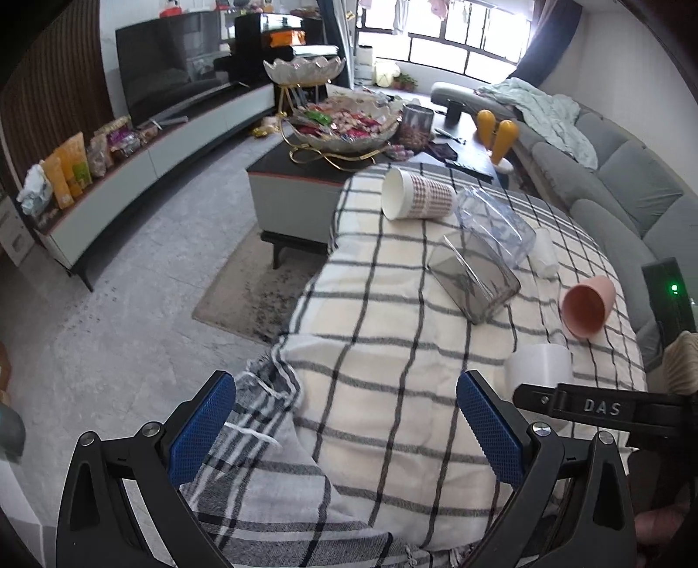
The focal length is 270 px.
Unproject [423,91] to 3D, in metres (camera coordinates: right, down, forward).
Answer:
(1.266, -3.337, 3.293)

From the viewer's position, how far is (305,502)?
144 mm

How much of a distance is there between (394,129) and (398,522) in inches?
28.79

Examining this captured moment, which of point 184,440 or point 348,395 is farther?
point 348,395

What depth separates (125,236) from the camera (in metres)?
1.037

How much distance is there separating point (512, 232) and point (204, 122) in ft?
5.542

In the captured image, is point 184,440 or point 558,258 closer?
point 184,440

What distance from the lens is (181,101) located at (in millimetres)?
1158

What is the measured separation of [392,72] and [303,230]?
14.069 feet

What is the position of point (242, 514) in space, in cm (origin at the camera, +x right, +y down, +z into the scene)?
(-7.2, 15.2, 13.1)

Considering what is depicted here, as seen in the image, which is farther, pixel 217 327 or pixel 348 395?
pixel 217 327

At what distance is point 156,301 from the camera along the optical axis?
2.722 ft

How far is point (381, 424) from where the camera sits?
20.6 centimetres

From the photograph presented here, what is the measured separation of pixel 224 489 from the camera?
14.1 cm

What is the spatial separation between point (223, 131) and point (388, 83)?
3406 mm

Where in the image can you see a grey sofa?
(611, 184)

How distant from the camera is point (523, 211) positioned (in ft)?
1.366

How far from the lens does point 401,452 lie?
191mm

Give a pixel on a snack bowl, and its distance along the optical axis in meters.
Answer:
(345,127), 0.577 meters
